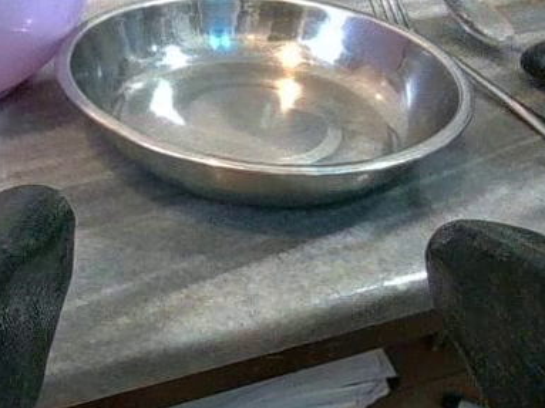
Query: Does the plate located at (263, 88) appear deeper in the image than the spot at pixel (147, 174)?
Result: Yes
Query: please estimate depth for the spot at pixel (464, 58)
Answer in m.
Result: 0.322 metres, roughly.
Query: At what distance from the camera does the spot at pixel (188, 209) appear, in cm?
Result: Its depth is about 19.1 centimetres.
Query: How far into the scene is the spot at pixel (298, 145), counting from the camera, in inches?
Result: 9.1 inches from the camera.
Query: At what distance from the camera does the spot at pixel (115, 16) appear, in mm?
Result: 239 millimetres from the camera.
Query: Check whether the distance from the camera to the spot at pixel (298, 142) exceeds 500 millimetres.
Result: No
